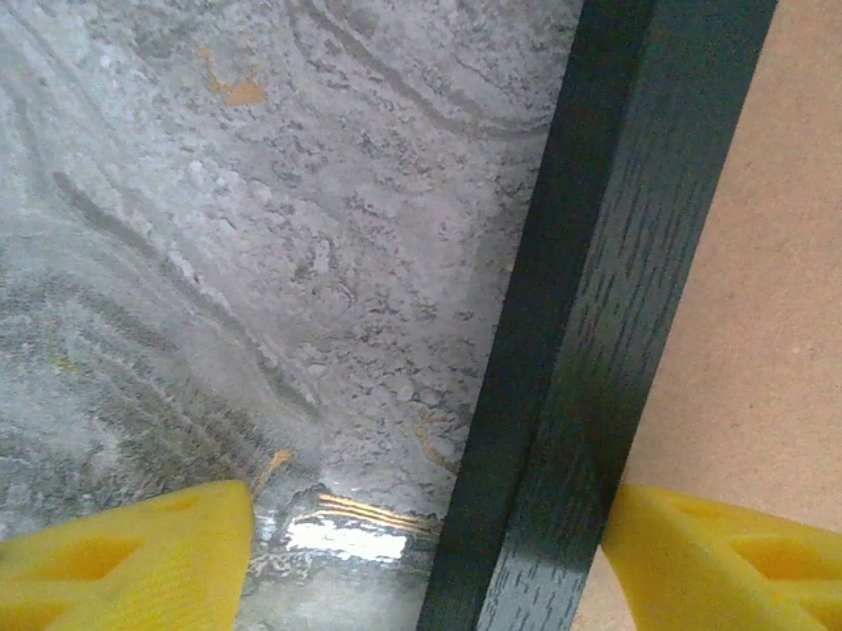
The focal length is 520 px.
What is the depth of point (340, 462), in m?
0.102
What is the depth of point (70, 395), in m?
0.090
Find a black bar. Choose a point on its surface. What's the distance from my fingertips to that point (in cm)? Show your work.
Where the fingertips would meet: at (434, 510), depth ≈ 9.3 cm
Black bar: at (659, 72), depth ≈ 7.3 cm
Forward = object depth - fingertip depth = 7.3 - 9.3 = -2.0 cm
Right of the fingertips ≈ 3.2 cm
Down from the fingertips ≈ -7.0 cm
Total distance = √(forward² + right² + down²) = √((-2.0)² + 3.2² + (-7.0)²) = 8.0 cm
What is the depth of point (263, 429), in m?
0.097
